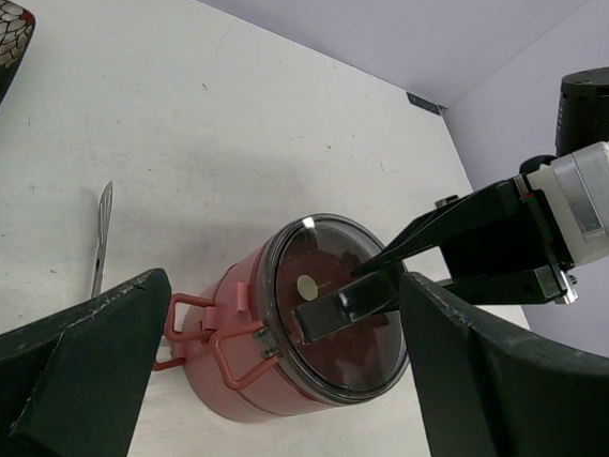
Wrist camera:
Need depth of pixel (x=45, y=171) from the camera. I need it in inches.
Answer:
14.9 in
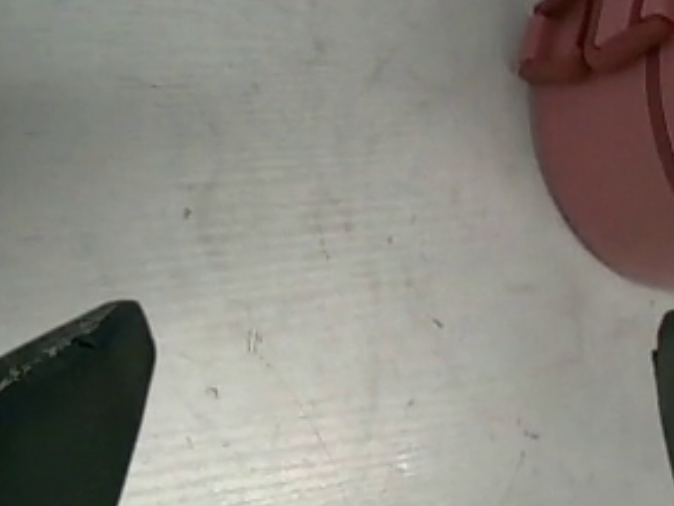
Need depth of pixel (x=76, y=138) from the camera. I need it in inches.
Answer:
11.0 in
